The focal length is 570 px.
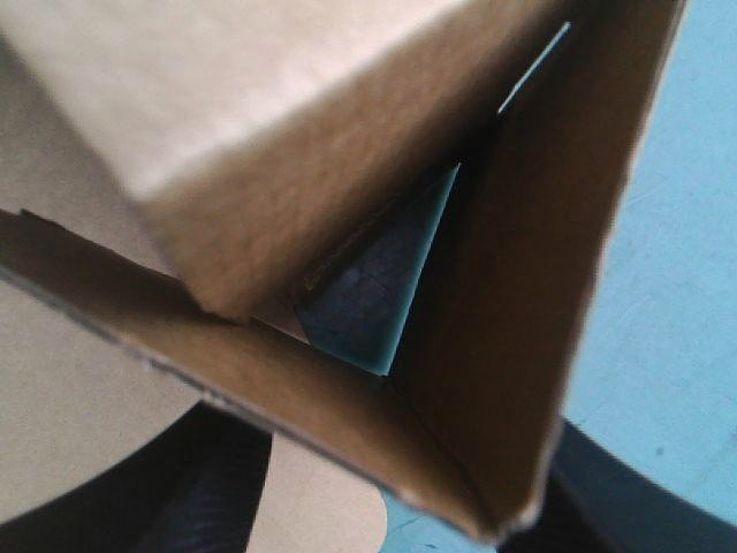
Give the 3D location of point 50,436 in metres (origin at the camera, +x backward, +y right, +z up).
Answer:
(-0.233, -0.129, -0.076)

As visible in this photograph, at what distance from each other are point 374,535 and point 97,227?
174 millimetres

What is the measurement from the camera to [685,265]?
0.263 metres

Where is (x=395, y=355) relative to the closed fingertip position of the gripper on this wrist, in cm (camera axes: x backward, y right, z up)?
(-11.8, 1.1, -1.3)

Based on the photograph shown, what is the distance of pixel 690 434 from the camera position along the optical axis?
253 millimetres

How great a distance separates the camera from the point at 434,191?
0.254 meters

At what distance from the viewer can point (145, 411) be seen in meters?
0.237

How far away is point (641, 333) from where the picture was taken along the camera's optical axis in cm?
25.7

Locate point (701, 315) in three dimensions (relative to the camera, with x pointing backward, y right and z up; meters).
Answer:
(-0.261, 0.152, -0.030)

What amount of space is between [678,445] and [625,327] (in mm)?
55

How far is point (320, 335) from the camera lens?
24.5 cm

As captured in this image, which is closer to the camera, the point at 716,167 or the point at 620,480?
the point at 620,480

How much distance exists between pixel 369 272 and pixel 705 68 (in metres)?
0.192

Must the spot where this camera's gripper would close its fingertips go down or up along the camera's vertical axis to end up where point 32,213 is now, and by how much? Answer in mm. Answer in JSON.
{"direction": "up", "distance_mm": 47}

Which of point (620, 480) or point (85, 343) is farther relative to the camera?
point (85, 343)

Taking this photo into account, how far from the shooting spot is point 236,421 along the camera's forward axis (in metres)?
0.095

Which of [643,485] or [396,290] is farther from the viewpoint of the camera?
[396,290]

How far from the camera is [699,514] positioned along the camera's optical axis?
0.069 metres

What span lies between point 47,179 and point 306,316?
4.92 inches

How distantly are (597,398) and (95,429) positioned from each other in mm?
213

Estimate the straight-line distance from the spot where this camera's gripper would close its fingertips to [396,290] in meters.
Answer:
0.128

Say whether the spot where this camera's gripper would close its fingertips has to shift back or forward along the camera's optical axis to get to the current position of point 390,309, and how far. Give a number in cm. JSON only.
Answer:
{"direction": "forward", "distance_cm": 12.6}

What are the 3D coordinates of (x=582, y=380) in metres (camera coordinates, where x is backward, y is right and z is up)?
(-0.252, 0.095, -0.058)

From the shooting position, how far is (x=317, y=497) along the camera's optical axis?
23.7cm

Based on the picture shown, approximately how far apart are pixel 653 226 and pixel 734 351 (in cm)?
6.7
